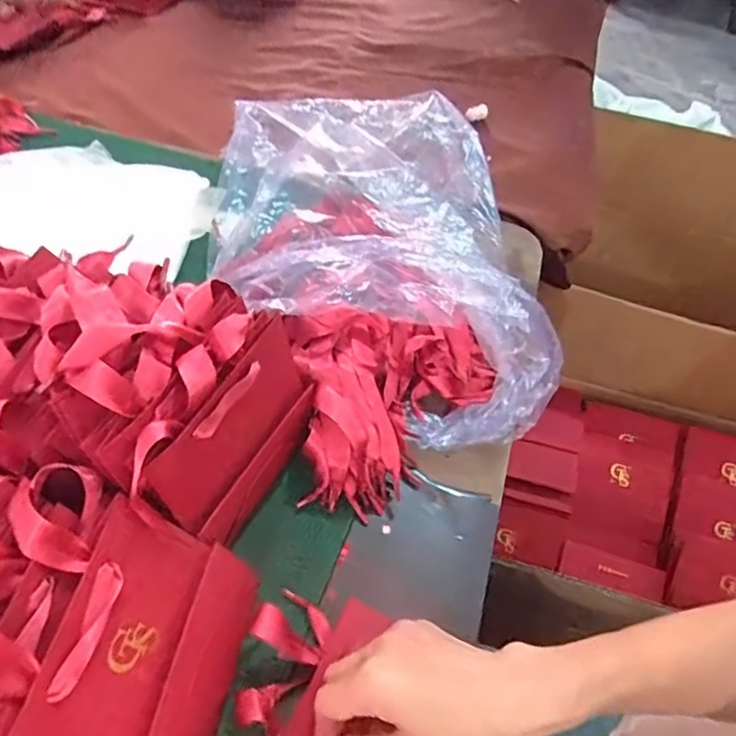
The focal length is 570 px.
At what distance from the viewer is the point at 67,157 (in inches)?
26.03

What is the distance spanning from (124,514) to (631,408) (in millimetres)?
776

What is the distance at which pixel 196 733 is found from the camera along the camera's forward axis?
0.337 meters

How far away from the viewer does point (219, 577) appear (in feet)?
1.214

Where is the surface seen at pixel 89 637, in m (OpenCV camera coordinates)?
(-0.146, 0.142, 0.301)

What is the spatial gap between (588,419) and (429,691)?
2.072 ft

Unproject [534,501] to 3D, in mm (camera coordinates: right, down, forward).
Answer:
(226, 181, 780)

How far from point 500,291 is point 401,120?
317mm

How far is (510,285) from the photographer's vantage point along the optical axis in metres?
0.475

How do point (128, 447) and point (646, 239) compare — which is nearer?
point (128, 447)

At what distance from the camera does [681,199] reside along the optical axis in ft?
3.601

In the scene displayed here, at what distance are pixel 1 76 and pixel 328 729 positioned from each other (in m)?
0.959

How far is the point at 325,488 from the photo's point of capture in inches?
17.56

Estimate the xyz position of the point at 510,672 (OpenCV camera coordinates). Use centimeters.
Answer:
(8.1, 17.3, 32.6)

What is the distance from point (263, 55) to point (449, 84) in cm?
31.8

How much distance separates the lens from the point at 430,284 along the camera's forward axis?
508 mm

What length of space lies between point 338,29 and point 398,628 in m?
1.061

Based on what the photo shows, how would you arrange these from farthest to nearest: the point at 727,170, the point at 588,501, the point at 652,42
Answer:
the point at 652,42, the point at 727,170, the point at 588,501

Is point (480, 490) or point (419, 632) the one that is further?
point (480, 490)

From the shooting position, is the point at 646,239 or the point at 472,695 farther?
the point at 646,239

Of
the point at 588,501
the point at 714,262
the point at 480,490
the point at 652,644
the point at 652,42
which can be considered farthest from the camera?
the point at 652,42

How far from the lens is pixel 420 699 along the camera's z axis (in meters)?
0.312

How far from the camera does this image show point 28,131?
72.9 cm
